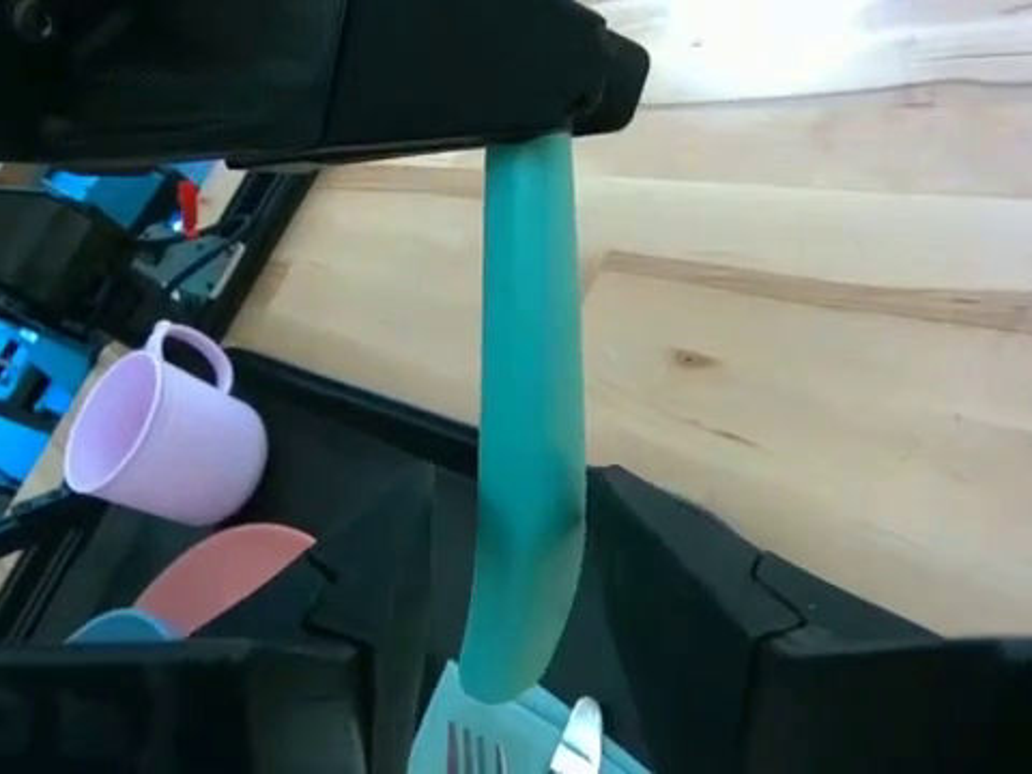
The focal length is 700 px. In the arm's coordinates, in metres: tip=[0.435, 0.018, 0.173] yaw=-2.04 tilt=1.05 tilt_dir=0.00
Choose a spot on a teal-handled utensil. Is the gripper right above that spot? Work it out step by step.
Teal-handled utensil: pixel (529, 549)
Spot straight below the gripper: (529, 503)
Offset right in the image ≈ -0.001 m
Offset up in the image ≈ -0.006 m
Image right, in the arm's axes = (cos(yaw), sin(yaw)) = (cos(-2.04), sin(-2.04)) = (-0.452, -0.892)
Image up, in the arm's axes = (-sin(yaw), cos(yaw)) = (0.892, -0.452)
Move = offset right × image right + offset up × image up = -0.001 × (-0.452, -0.892) + (-0.006) × (0.892, -0.452) = (-0.005, 0.004) m
Goal = tip + move = (0.435, 0.018) + (-0.005, 0.004) = (0.430, 0.022) m
Distance to move = √((-0.005)² + 0.004²) = 0.006 m
Lined up (within 0.02 m)? 0.006 < 0.02, so yes
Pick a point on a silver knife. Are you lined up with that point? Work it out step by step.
Silver knife: pixel (581, 732)
Spot straight below the gripper: (529, 503)
Offset right in the image ≈ -0.088 m, after correcting for the viewing angle (in raw pixels, the point is right of the landing spot)
Offset up in the image ≈ -0.020 m
Image right, in the arm's axes = (cos(yaw), sin(yaw)) = (cos(-2.04), sin(-2.04)) = (-0.452, -0.892)
Image up, in the arm's axes = (-sin(yaw), cos(yaw)) = (0.892, -0.452)
Move = offset right × image right + offset up × image up = -0.088 × (-0.452, -0.892) + (-0.020) × (0.892, -0.452) = (0.022, 0.088) m
Goal = tip + move = (0.435, 0.018) + (0.022, 0.088) = (0.457, 0.106) m
Distance to move = √(0.022² + 0.088²) = 0.091 m
Lined up (within 0.02 m)? 0.091 ≥ 0.02, so no
